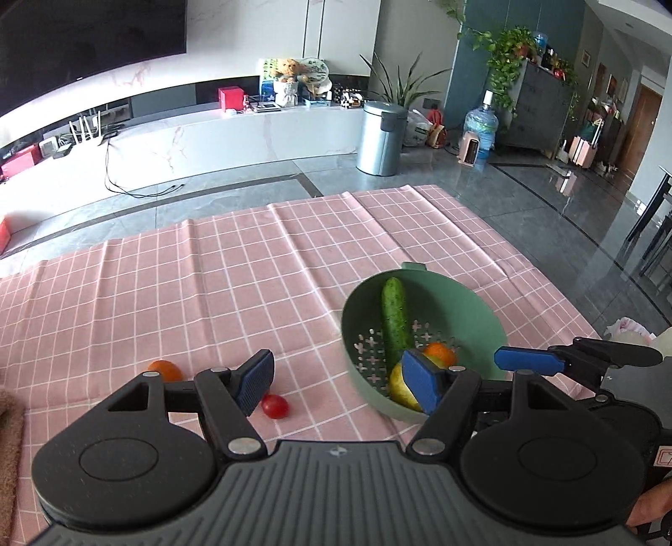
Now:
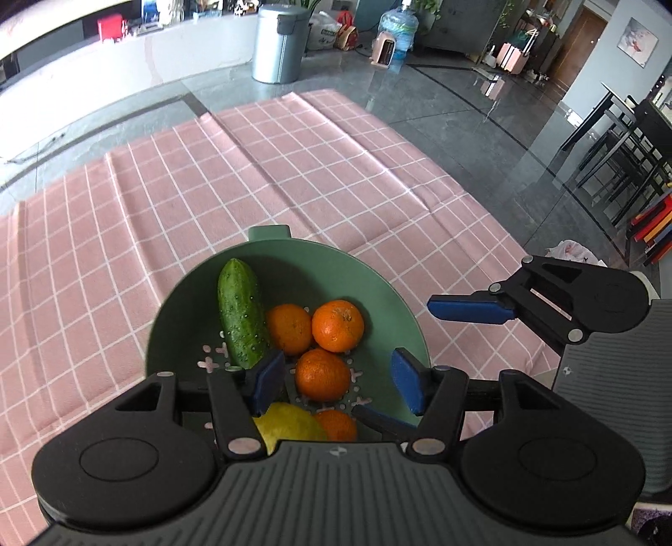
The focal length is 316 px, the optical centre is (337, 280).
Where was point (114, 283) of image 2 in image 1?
[287, 290]
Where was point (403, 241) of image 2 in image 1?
[489, 294]
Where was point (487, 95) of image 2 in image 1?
[562, 191]
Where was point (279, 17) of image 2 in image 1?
[383, 114]
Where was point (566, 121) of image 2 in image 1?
[634, 212]
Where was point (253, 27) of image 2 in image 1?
[358, 121]
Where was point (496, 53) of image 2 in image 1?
[568, 147]
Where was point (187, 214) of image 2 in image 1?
[342, 258]
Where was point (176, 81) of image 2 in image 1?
[289, 161]
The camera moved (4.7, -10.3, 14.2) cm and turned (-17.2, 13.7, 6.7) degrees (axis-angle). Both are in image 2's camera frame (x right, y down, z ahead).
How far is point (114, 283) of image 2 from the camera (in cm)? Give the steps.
Same point in image 1: (287, 290)
Lens distortion: too large to triangulate
Estimated depth ≈ 26.1 cm
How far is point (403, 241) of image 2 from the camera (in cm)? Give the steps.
Same point in image 1: (489, 294)
Lens distortion: too large to triangulate
Estimated depth ≈ 36.9 cm
